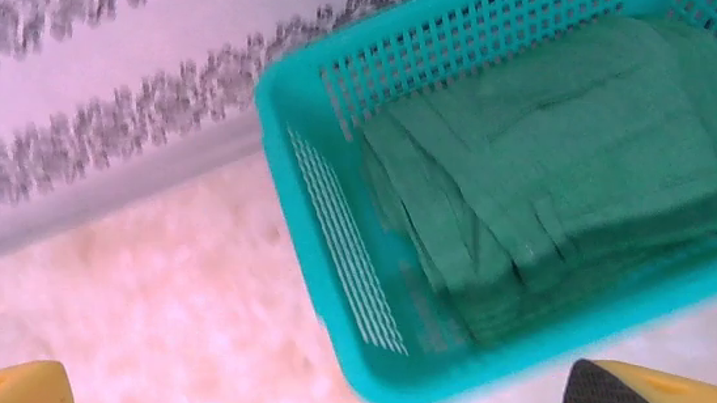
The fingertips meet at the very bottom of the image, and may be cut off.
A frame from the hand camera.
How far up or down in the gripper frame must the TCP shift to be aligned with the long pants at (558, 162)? down by 51 millimeters
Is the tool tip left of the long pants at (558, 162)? yes
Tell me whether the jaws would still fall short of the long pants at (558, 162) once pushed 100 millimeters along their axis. yes
